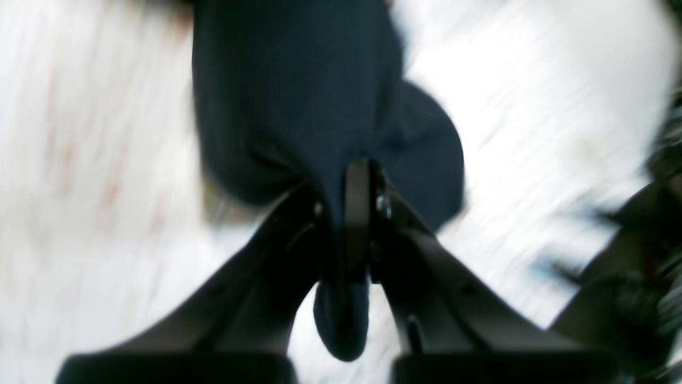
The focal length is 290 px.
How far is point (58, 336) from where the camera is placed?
6.88 inches

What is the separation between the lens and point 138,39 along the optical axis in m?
0.21

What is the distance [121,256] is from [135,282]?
20 mm

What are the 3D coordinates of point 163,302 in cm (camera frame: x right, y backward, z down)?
(-12.5, -19.6, 7.3)

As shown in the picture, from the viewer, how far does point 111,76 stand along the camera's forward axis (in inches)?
8.05

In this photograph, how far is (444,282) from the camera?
0.212 feet

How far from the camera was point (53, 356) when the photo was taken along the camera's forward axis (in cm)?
17.2

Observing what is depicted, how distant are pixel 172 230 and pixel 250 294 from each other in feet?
0.58

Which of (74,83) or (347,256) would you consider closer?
(347,256)

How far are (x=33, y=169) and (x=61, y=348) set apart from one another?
4.50 inches

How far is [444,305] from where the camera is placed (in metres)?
0.06

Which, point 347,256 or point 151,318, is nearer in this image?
point 347,256

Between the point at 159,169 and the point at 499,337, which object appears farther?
the point at 159,169

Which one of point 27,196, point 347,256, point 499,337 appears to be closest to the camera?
point 499,337

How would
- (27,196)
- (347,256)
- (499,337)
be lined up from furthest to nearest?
(27,196) > (347,256) > (499,337)

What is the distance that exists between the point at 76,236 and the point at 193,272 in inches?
2.94

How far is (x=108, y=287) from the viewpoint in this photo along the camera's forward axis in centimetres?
18.7

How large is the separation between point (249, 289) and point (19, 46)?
26.5cm

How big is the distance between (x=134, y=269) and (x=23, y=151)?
0.337 feet

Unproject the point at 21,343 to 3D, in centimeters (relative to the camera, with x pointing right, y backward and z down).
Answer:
(-19.5, -16.8, 8.9)

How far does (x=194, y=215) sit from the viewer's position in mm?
209

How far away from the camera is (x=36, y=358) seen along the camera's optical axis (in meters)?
0.17

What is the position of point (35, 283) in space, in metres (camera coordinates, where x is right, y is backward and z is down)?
(-0.192, -0.175, 0.055)
